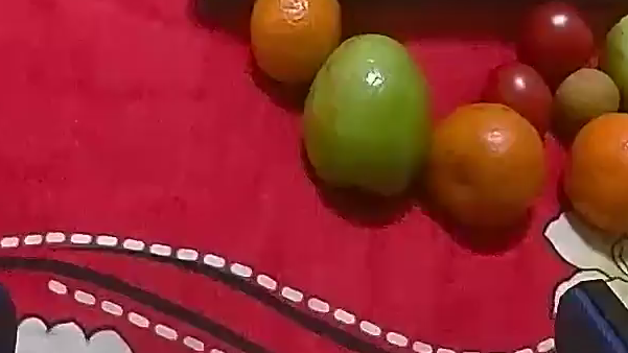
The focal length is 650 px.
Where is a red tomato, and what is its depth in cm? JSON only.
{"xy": [556, 41], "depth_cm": 23.4}
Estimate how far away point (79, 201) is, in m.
0.207
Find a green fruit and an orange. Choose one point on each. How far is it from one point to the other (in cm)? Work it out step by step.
Green fruit: at (365, 107), depth ≈ 20.1 cm
Orange: at (620, 173), depth ≈ 19.9 cm
Offset across the image ≈ 9.2 cm
Depth offset = 20.1 − 19.9 = 0.2 cm
Distance = √(offset across the image² + depth offset²) = √(9.2² + 0.2²) = 9.2 cm
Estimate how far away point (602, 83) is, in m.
0.227
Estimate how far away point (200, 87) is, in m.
0.233
